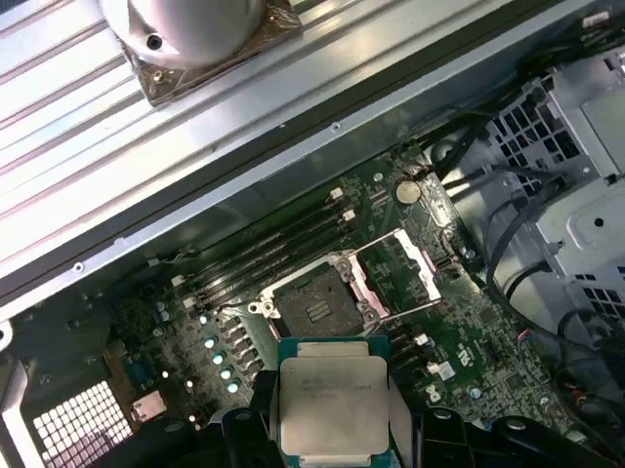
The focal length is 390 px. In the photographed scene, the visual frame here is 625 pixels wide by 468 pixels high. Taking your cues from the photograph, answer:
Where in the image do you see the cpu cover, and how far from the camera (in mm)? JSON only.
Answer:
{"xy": [402, 270], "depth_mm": 325}

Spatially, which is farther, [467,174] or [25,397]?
[467,174]

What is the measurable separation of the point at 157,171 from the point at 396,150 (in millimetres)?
218

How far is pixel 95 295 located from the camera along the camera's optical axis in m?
0.27

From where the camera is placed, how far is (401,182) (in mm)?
326

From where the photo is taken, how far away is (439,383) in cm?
31.9

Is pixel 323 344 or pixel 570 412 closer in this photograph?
pixel 323 344

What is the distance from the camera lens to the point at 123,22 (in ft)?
1.06

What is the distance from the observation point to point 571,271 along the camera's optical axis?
9.55 inches

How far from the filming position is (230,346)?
1.063ft

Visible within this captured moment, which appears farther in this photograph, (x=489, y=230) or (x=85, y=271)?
(x=489, y=230)

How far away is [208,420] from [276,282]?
12.8 centimetres

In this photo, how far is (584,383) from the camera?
1.042ft

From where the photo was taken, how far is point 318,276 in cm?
32.1

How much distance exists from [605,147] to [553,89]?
5.0 centimetres

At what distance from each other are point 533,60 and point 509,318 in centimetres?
19.9

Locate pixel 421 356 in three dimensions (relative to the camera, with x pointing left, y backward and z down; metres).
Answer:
(-0.090, -0.313, 0.096)

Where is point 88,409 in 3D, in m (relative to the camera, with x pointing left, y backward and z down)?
(0.149, -0.258, 0.115)
